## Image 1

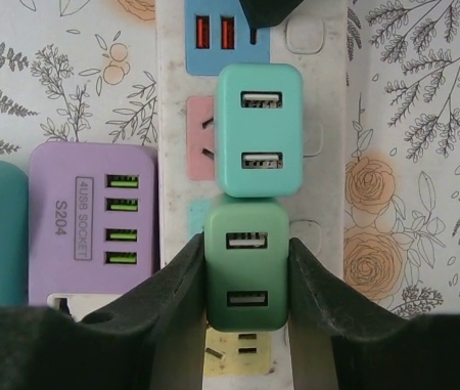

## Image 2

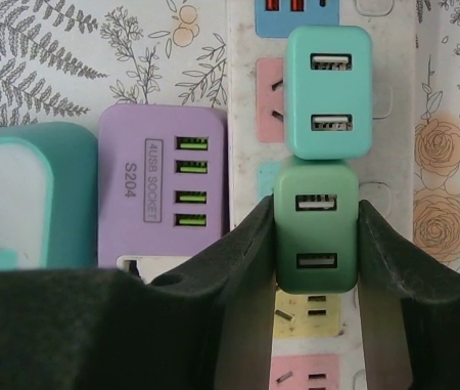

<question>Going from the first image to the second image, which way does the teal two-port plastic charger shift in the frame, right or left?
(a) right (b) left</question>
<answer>(a) right</answer>
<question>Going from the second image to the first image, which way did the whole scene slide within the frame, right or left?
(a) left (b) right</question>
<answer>(a) left</answer>
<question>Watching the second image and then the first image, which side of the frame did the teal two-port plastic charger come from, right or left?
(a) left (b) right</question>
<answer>(b) right</answer>
